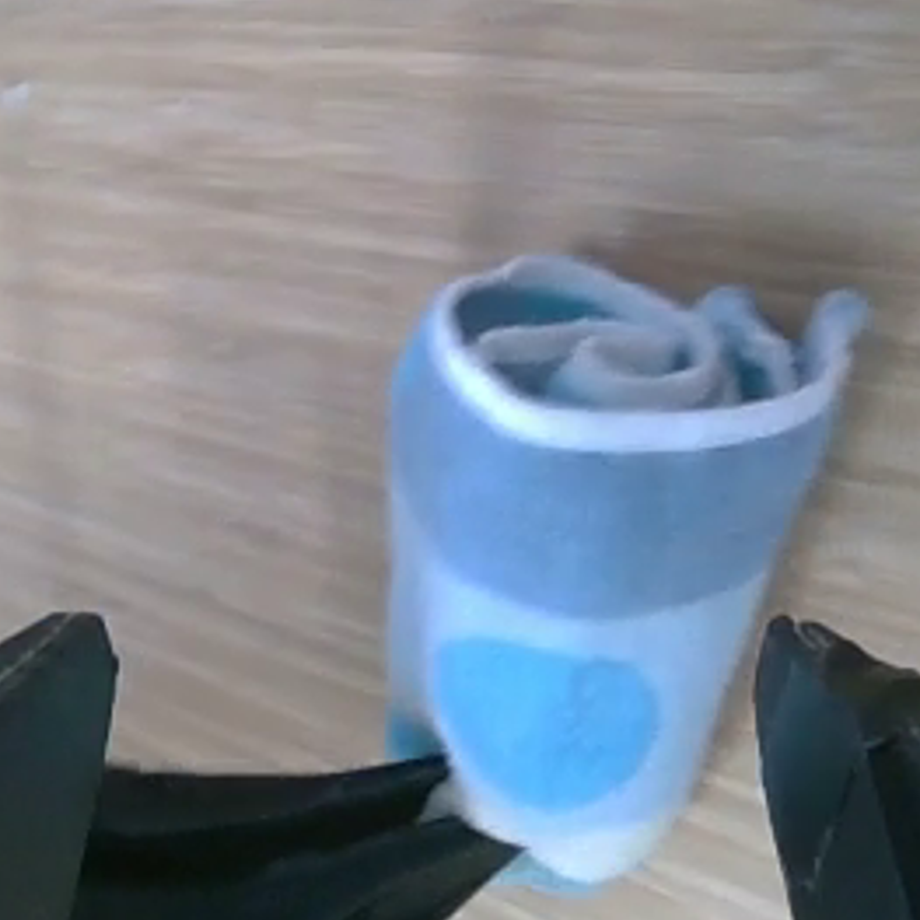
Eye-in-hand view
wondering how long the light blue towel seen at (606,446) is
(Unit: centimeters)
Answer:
10.9 cm.
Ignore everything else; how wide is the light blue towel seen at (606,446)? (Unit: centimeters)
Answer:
6.9 cm.
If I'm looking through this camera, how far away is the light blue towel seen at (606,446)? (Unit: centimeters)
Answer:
21.0 cm.
